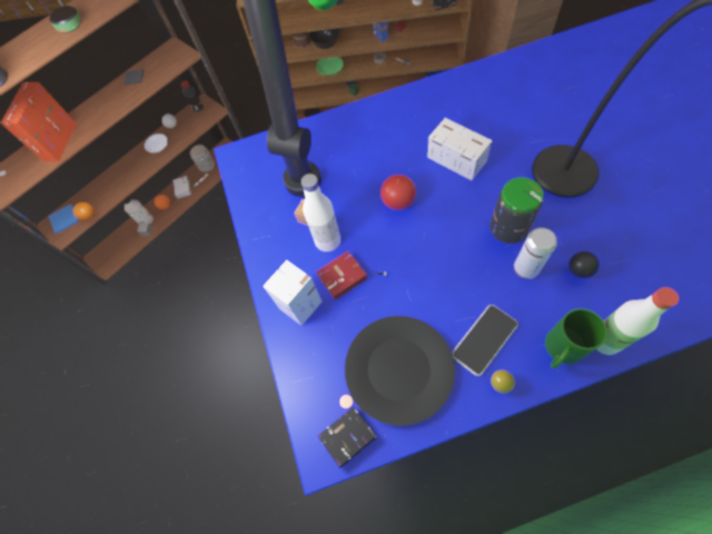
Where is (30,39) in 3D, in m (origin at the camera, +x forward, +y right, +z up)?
(1.378, -1.002, 0.700)

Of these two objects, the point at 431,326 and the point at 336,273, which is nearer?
the point at 431,326

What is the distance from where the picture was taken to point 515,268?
95.7cm

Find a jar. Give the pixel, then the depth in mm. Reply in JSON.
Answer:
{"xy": [516, 209], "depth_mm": 880}

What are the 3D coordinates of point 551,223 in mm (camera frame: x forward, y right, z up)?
(1011, 441, 99)

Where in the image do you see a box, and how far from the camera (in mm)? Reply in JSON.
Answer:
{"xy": [342, 275], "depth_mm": 975}

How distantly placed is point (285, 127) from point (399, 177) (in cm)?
27.6

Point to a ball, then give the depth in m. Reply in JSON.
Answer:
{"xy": [503, 381], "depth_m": 0.832}

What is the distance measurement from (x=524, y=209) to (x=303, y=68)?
1.545 meters

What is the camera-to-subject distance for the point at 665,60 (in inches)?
46.63

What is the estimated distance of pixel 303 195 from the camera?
109.7 centimetres

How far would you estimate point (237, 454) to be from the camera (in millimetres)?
1622

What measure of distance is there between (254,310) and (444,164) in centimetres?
108.5

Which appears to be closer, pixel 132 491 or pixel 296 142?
pixel 296 142

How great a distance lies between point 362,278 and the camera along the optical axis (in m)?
0.973

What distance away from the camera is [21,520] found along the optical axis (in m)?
1.597

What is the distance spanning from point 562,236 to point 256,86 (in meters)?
1.977

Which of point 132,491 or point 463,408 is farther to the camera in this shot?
point 132,491

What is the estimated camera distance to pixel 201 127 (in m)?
1.938

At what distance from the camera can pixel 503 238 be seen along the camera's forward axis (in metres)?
0.981
